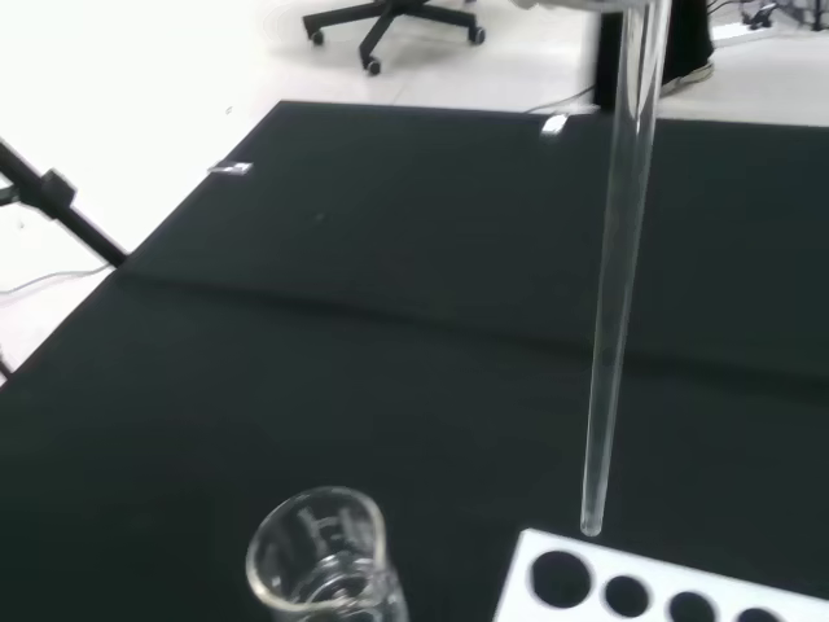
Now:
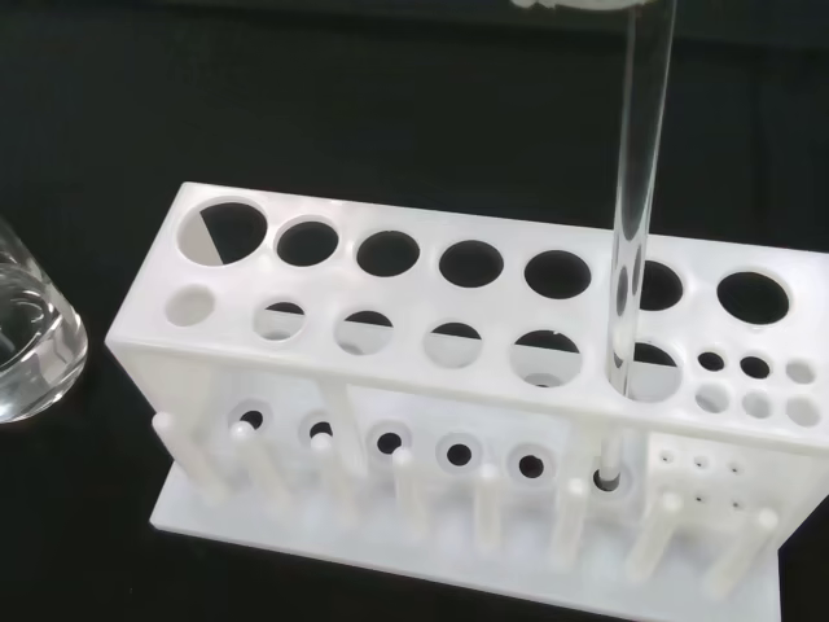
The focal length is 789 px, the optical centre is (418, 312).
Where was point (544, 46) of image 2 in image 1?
[772, 385]
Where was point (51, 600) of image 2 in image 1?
out of view
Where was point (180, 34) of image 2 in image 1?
[462, 350]
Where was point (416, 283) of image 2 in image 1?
out of view
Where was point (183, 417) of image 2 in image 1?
out of view
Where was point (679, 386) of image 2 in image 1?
out of view
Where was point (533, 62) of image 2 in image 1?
[763, 400]
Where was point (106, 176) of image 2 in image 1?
[414, 473]
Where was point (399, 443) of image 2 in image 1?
out of view
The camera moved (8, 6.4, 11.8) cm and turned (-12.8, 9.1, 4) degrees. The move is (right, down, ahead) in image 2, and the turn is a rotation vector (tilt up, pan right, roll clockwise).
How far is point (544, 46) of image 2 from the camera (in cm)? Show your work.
Match in image 1: (772, 385)
Lens distortion: small
Corrected for the turn = (772, 385) rotated by (12.8, -9.1, -4) degrees = (630, 189)
Shift in y = 189 - 46 = 143 px
Pixels from centre = 189 - 312 = -123 px
Depth = (focal length * move down - pixels from centre * move ahead) / shift = (789 * 6.4 - (-123) * 11.8) / 143 = (5049.6 - (-1451.4)) / 143 = 6501 / 143 = 45.5 cm
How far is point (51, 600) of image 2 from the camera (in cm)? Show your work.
Match in image 1: out of view, so can't triangulate
Estimated depth ≈ 29.7 cm
